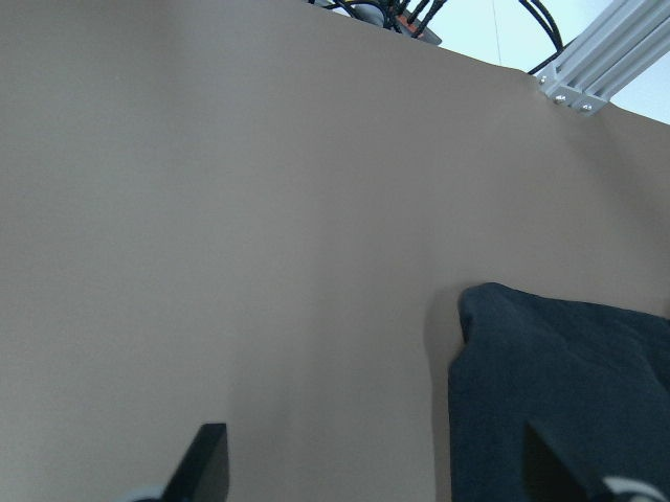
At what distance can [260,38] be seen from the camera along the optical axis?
0.39 meters

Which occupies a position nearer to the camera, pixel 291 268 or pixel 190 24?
pixel 291 268

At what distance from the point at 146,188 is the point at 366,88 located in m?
0.20

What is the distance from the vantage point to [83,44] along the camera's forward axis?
33.8cm

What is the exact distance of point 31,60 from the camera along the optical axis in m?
0.32

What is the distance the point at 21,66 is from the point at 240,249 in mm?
188

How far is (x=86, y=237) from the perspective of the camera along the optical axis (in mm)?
291

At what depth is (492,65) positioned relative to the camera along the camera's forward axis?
1.575 ft

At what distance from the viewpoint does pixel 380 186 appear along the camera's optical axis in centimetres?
37.9

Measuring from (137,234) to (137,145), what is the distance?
65 mm

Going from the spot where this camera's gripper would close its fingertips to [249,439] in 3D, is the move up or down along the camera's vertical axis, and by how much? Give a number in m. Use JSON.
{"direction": "down", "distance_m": 0.051}

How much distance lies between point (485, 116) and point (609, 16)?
5.15 inches

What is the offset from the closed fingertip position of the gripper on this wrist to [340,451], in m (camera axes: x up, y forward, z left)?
(-0.064, 0.134, 0.011)

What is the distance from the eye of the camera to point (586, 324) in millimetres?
391

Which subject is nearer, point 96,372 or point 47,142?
point 96,372

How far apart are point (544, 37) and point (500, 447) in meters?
0.59

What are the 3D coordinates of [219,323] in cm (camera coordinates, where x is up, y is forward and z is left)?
(-4.5, 29.8, 7.4)

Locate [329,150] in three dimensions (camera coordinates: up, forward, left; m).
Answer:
(0.078, 0.375, 0.008)

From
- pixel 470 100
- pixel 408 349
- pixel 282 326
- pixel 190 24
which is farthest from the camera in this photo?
pixel 470 100

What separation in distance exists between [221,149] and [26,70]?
0.437 ft

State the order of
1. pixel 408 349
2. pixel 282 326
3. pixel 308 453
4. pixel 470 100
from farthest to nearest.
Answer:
1. pixel 470 100
2. pixel 408 349
3. pixel 282 326
4. pixel 308 453

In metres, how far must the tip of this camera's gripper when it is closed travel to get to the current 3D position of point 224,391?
0.15

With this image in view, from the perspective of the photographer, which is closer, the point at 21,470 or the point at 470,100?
the point at 21,470

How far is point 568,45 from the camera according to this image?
46.8 centimetres

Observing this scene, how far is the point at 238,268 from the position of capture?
1.036 feet

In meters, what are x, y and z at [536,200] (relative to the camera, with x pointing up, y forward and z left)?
(0.045, 0.432, -0.176)

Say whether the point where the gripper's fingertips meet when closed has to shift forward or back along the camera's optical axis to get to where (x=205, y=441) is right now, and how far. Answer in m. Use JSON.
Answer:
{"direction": "back", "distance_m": 0.029}
